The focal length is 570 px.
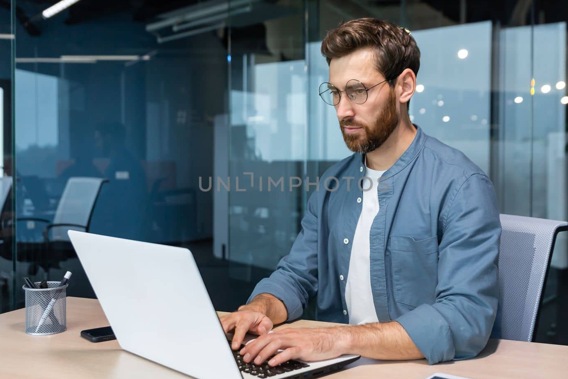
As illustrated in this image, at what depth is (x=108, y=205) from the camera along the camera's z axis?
4316 mm

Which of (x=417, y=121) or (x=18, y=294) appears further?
(x=417, y=121)

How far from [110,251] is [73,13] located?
3470 mm

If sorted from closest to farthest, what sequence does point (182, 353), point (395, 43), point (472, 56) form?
point (182, 353) → point (395, 43) → point (472, 56)

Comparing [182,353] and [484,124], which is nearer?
[182,353]

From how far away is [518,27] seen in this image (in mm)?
3748

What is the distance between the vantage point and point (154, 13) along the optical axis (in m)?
4.41

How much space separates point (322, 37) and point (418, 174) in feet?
9.66

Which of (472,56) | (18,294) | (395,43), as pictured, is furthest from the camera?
(472,56)

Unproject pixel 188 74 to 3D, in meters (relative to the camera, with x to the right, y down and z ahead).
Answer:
(-0.74, -0.90, 4.43)

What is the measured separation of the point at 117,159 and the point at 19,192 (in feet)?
2.34

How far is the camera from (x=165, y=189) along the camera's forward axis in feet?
14.6

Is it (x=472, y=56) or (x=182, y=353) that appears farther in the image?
(x=472, y=56)

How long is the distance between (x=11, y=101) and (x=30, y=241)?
116 cm

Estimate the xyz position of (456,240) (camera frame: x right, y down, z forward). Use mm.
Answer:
(426, 126, 1393)

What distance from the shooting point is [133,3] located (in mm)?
4390

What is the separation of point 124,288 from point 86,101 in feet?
10.8

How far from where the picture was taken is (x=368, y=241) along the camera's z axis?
5.57 ft

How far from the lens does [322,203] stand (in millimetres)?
1829

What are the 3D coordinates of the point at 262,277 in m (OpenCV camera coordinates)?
(-0.17, 0.69, 4.49)

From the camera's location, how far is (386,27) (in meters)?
1.67

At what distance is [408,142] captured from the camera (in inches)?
68.7

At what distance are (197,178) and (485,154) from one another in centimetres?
219
